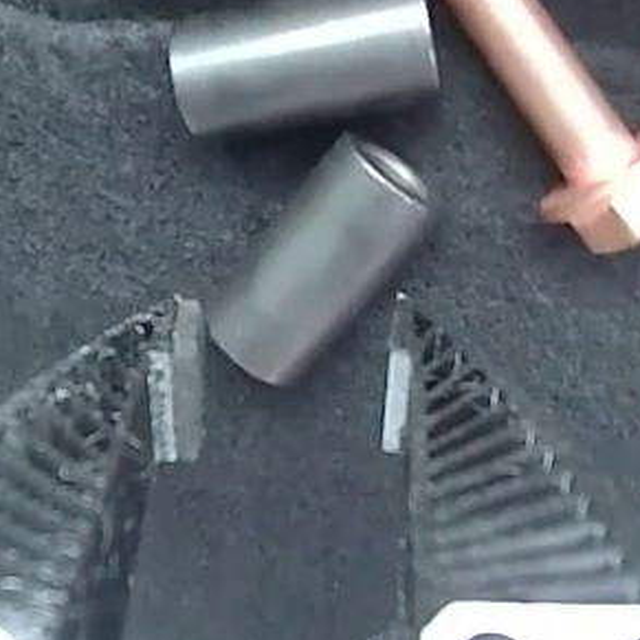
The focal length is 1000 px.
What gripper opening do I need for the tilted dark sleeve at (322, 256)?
~1.8 cm

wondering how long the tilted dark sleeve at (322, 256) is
~3.9 cm

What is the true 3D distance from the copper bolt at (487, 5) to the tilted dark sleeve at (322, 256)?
~4.1 cm

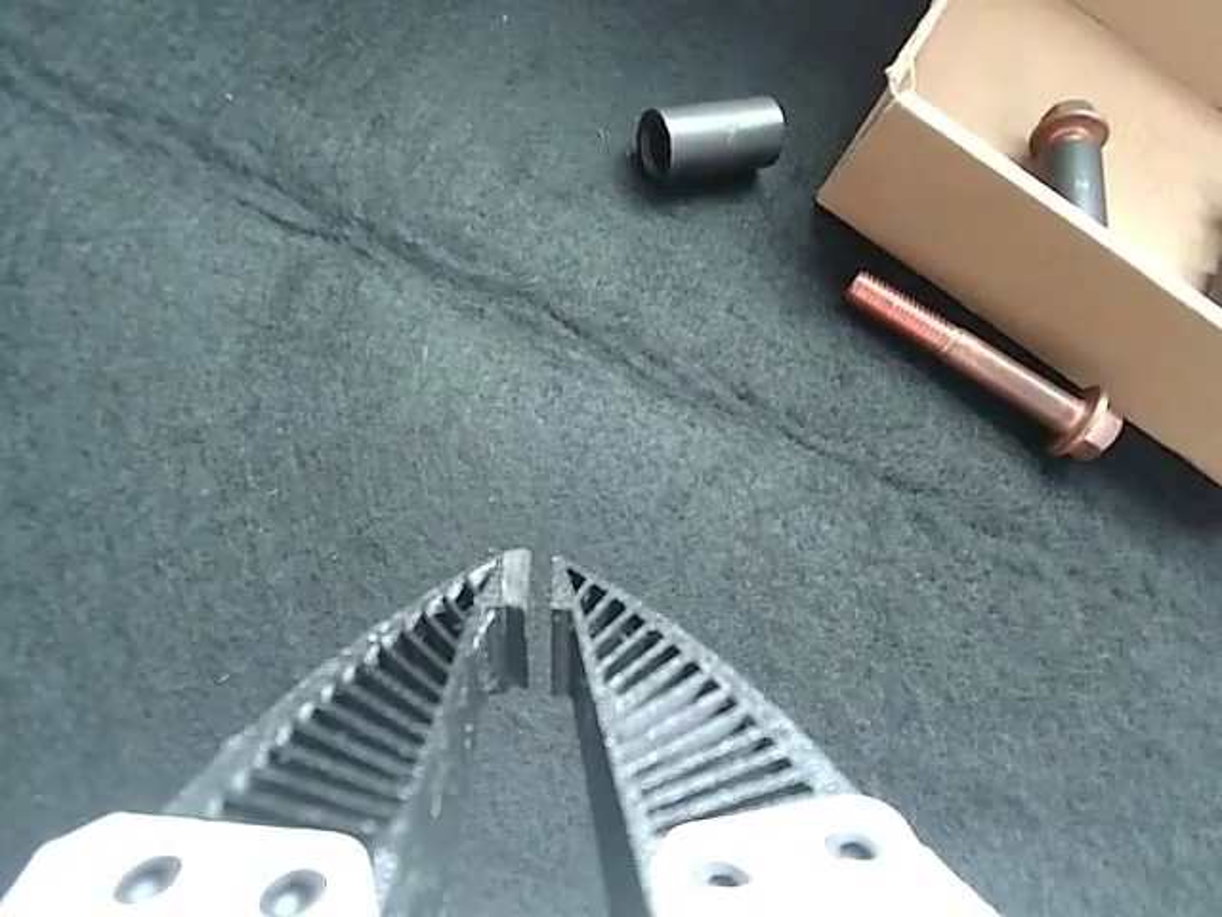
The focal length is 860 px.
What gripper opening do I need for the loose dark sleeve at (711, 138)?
~1.9 cm

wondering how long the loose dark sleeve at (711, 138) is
~3.9 cm

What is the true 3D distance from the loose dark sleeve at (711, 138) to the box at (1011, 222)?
~7.6 cm

